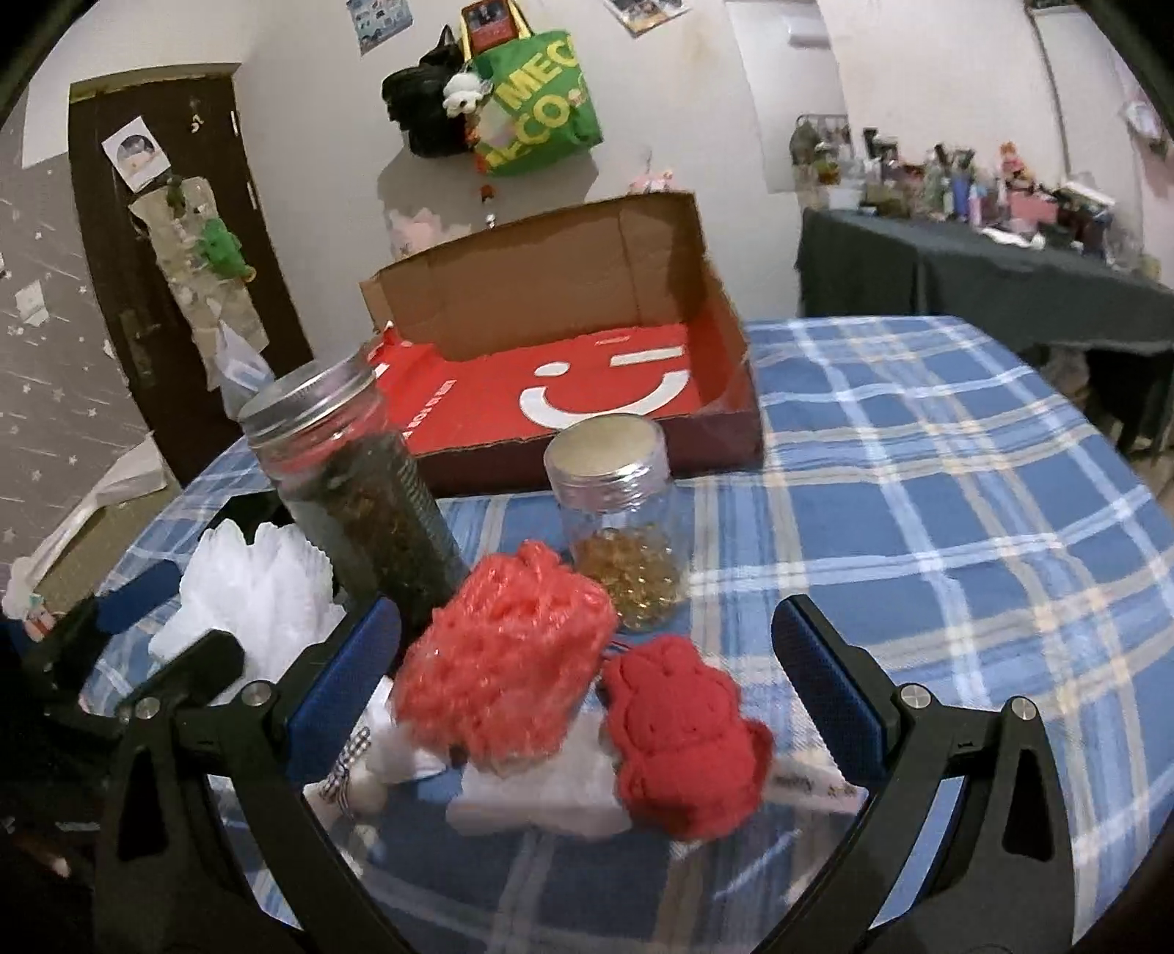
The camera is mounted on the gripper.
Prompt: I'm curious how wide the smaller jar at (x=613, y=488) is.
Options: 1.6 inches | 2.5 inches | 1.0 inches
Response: 1.6 inches

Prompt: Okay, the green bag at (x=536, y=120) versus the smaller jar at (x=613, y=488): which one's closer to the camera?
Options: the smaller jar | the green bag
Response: the smaller jar

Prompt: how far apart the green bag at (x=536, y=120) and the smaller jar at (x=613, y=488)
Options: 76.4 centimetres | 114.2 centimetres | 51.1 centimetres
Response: 114.2 centimetres

